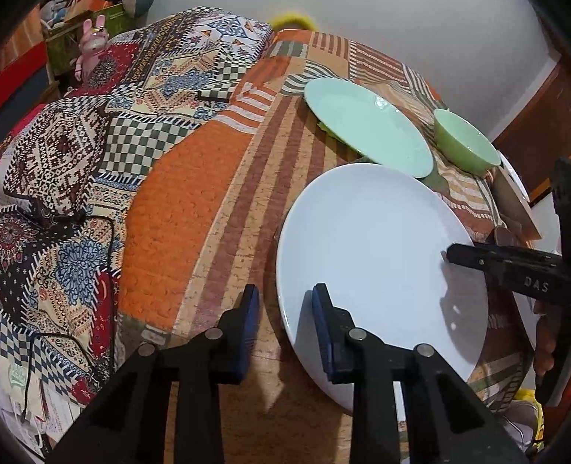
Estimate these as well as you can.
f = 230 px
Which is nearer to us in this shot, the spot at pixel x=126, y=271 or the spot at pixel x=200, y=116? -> the spot at pixel x=126, y=271
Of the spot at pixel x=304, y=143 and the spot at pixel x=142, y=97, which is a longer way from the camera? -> the spot at pixel x=142, y=97
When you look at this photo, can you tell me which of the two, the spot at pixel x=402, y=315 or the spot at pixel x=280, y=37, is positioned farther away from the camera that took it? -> the spot at pixel x=280, y=37
